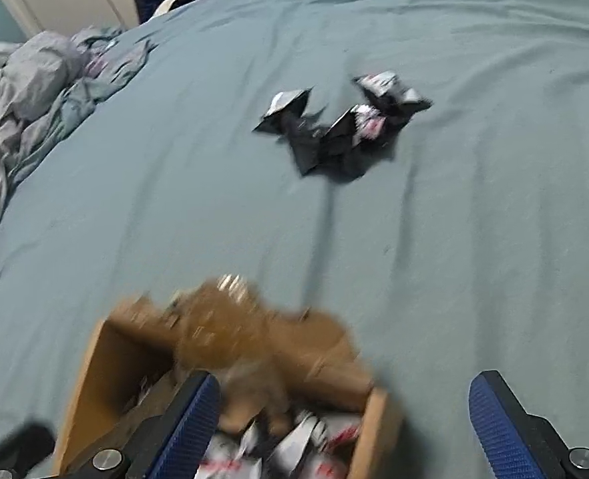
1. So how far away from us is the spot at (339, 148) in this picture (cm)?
Roughly 32 centimeters.
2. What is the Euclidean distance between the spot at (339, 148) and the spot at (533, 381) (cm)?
Somewhere around 22 centimeters.
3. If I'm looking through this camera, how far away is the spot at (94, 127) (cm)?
I'd say 61 centimeters.
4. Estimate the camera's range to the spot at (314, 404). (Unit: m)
Roughly 0.22 meters from the viewpoint.
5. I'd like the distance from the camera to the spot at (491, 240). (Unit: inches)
It's roughly 10 inches from the lens.
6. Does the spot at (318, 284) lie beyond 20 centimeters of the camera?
yep
